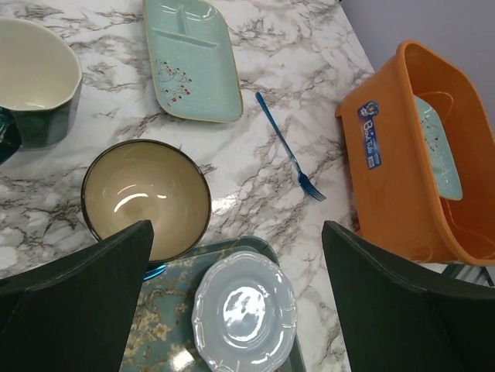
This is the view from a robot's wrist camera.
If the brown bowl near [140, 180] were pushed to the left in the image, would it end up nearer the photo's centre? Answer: no
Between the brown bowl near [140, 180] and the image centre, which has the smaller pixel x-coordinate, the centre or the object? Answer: the object
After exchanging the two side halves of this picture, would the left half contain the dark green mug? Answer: no
